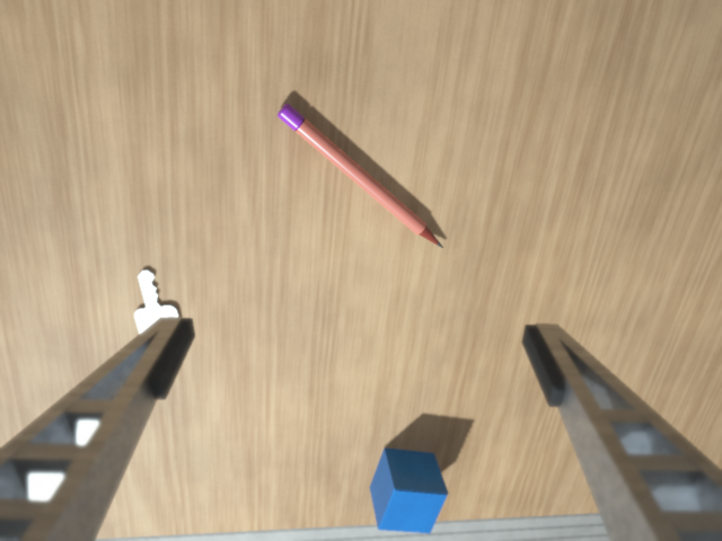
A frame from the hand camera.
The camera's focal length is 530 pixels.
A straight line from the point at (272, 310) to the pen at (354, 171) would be 10.1 cm long.
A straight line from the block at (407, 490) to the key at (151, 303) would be 20.5 cm long.
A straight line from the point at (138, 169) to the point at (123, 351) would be 21.8 cm long.
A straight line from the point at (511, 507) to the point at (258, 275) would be 29.2 cm long.
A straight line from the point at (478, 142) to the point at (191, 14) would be 16.2 cm long.
